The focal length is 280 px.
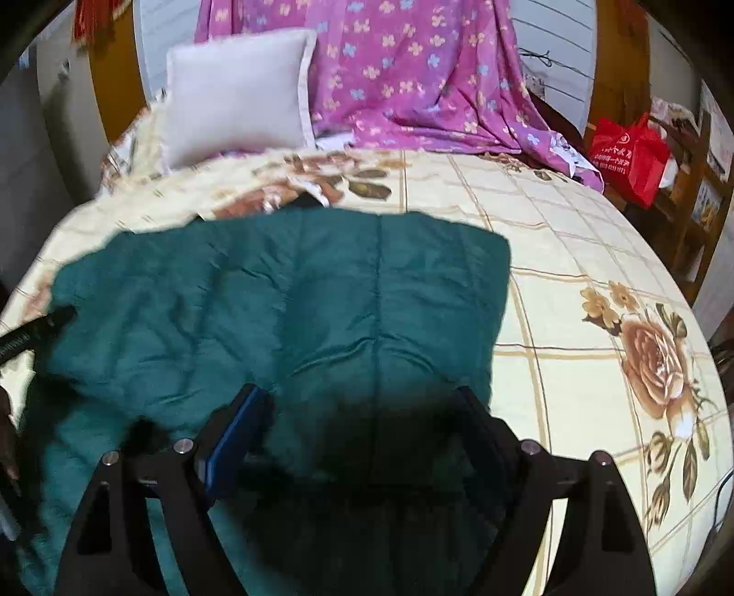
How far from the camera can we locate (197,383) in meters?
0.113

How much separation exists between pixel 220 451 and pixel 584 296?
12.60 inches

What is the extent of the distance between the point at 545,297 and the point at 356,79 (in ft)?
2.495

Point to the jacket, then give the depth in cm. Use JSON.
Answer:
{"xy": [285, 302], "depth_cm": 14.2}

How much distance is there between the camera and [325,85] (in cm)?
59.7

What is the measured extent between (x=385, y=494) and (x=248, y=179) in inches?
18.76

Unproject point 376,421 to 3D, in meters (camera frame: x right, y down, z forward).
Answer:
(0.009, 0.043, 0.106)

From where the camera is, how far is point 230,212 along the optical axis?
1.118ft

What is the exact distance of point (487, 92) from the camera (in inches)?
20.37

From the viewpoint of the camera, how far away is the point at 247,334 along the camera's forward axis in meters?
0.131

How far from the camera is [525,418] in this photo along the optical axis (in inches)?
5.99

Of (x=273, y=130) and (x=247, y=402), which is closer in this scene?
(x=247, y=402)

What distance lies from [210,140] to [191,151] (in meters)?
0.060

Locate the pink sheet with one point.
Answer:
(412, 69)

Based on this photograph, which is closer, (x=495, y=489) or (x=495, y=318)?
(x=495, y=489)

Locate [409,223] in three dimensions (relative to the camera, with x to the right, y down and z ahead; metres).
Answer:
(0.036, -0.058, 0.174)

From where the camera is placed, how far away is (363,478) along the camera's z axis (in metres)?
0.095

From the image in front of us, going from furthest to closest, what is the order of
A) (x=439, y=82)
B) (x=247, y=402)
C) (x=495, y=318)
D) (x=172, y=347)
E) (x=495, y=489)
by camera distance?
(x=439, y=82) > (x=495, y=318) > (x=172, y=347) > (x=247, y=402) > (x=495, y=489)

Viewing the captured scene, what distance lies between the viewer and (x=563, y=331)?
0.194 metres
